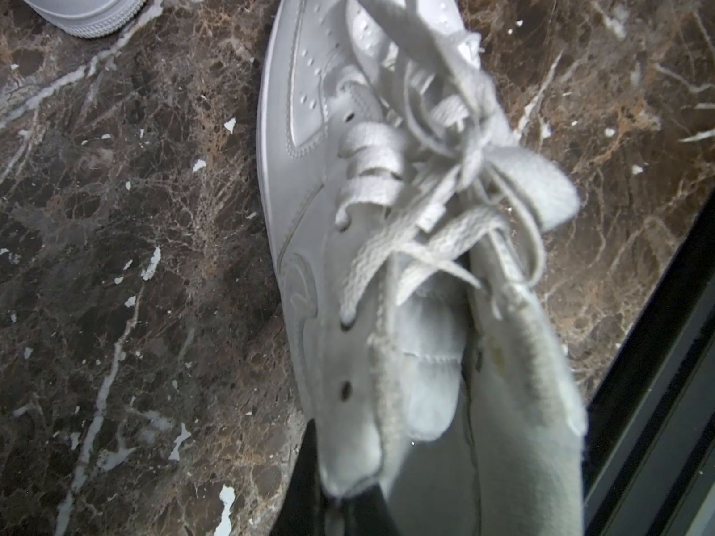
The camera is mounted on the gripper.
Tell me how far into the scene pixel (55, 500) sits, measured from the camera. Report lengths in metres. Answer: About 0.147 metres from the camera.
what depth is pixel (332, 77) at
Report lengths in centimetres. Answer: Roughly 10.4 centimetres.
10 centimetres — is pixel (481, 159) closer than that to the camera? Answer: yes
